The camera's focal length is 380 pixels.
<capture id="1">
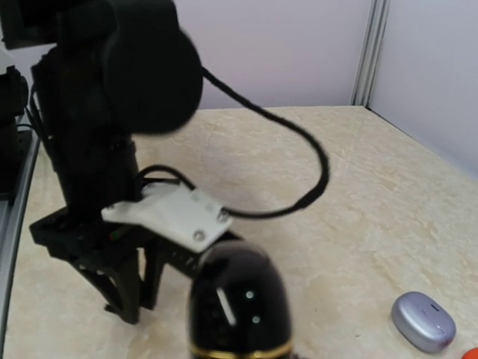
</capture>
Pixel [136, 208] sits 233 mm from the camera.
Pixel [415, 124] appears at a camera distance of 785 mm.
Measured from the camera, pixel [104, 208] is 236 mm away.
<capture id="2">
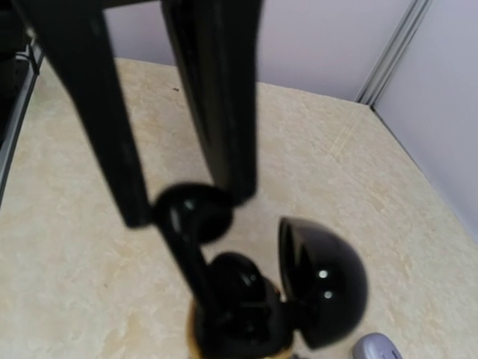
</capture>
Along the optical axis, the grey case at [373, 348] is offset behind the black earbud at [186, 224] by 263 mm.
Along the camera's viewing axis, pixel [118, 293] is 328 mm out.
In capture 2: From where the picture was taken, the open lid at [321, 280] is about 80 mm away.
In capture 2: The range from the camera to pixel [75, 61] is 63 mm.
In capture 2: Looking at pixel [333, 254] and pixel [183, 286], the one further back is pixel [183, 286].
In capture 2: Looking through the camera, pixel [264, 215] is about 472 mm away.
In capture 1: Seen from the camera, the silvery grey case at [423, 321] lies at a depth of 304 mm.
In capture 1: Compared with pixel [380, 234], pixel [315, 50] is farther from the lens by 390 mm.
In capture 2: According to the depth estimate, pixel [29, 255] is 323 mm from the camera.
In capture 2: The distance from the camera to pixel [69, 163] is 424 mm.
